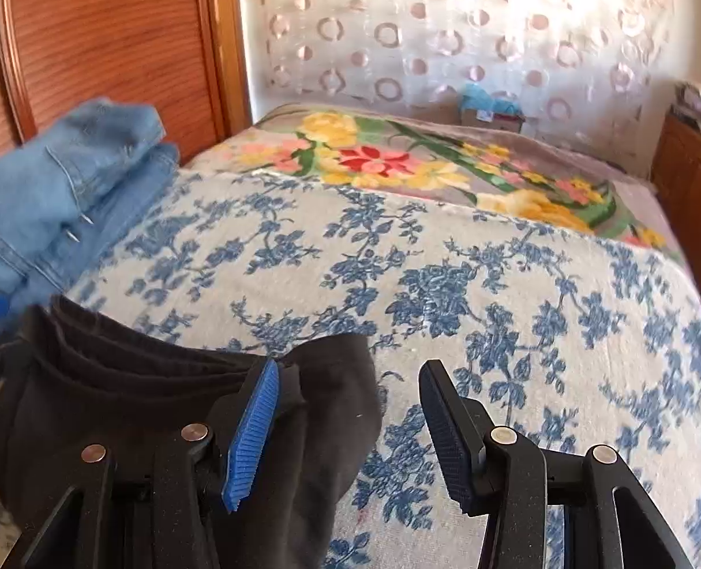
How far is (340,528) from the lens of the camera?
124 mm

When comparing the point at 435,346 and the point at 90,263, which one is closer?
the point at 435,346

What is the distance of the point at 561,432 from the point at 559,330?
0.069 meters

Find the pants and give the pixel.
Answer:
(138,410)

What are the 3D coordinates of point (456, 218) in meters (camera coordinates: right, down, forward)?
(0.086, -0.053, 0.275)

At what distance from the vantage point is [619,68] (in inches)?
44.74

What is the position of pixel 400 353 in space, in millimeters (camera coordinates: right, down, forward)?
(27, 37, 189)

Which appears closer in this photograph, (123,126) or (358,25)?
(123,126)

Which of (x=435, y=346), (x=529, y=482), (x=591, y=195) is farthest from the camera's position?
(x=591, y=195)

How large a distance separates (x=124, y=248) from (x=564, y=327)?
341mm

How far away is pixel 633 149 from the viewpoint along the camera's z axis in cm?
137.0

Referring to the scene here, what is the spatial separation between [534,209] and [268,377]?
0.874 metres

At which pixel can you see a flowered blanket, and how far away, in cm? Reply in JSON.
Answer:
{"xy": [415, 168], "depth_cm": 93.5}

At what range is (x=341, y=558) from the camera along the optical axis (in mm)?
114

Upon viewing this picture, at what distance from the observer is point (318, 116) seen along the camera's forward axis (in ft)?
3.741

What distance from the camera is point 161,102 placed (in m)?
0.855

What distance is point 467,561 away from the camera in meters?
0.109

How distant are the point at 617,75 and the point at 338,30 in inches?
59.16

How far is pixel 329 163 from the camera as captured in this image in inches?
37.32
